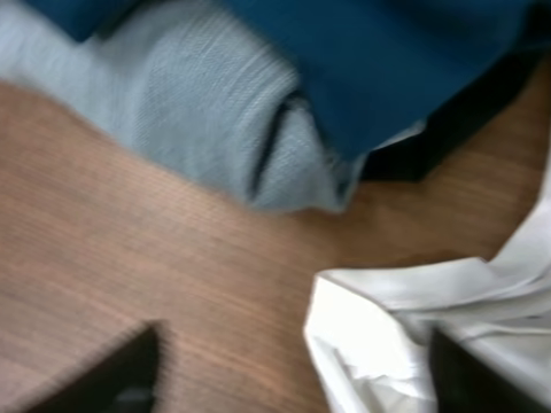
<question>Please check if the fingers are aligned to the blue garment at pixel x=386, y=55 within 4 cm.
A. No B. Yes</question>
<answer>A. No</answer>
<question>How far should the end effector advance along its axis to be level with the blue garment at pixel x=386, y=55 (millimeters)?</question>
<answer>26 mm</answer>
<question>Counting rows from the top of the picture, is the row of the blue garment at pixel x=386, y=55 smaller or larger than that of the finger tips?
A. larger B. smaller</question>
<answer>B. smaller</answer>
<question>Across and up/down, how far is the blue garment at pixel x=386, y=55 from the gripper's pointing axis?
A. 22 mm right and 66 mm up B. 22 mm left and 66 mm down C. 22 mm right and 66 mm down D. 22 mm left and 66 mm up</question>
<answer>A. 22 mm right and 66 mm up</answer>
